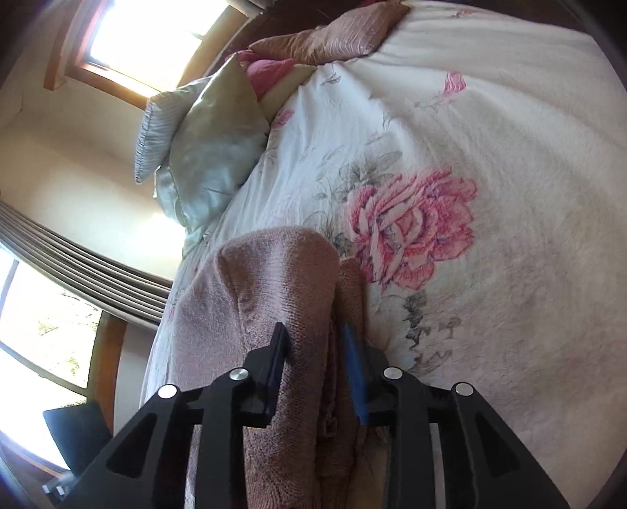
Estimate the distance from the camera to the floral bed at (490, 196).
The camera is 11.4 cm from the floral bed at (490, 196).
Could you tell me how far apart the floral bed at (490, 196) and the bunched pink knit garment at (282, 298) really are?
Looks like 13.9 cm.
How far does the spot at pixel (448, 268) sit from the spot at pixel (453, 131)?
Approximately 12.2 cm.
